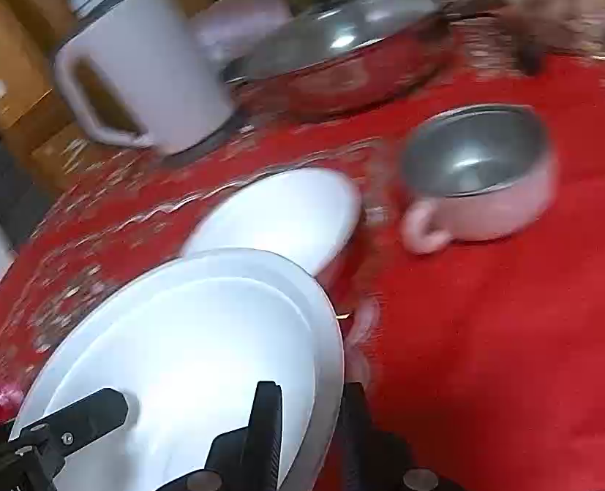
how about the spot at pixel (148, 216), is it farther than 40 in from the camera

no

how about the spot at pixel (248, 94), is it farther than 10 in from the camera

yes

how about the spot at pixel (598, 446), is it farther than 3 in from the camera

yes

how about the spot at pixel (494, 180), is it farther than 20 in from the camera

no

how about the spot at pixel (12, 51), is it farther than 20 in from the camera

yes

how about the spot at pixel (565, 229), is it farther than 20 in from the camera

no

